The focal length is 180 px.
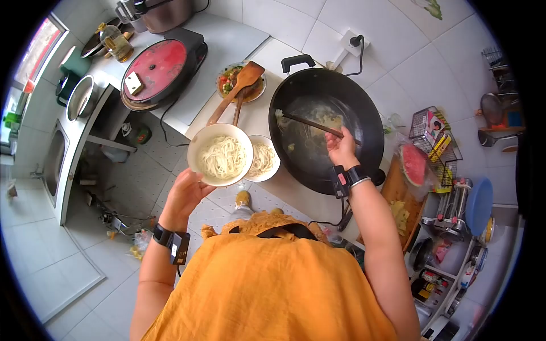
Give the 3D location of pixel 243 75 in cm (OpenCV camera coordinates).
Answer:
(-6.7, -33.8, 51.9)

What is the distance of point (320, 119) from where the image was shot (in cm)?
50.3

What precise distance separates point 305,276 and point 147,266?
31.1 cm

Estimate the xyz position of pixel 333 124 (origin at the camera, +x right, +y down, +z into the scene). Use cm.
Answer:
(22.5, -16.3, 51.3)

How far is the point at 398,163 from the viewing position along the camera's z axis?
622mm

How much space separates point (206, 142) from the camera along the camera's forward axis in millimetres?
359

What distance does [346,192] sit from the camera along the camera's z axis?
344 millimetres

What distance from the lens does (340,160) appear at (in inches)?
15.41

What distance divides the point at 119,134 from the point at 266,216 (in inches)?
45.75

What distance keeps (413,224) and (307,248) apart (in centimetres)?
85.1

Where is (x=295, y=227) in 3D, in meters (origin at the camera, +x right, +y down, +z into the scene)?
(0.074, 0.120, 0.383)

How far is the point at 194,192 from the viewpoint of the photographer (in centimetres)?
35.9

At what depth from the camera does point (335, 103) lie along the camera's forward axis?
0.51 m

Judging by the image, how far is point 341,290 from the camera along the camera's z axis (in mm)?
176

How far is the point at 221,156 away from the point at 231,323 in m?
0.30

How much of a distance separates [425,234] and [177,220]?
1092 millimetres

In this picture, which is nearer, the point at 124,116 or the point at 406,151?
the point at 406,151

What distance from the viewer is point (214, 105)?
0.57 metres

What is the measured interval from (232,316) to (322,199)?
1.711 feet
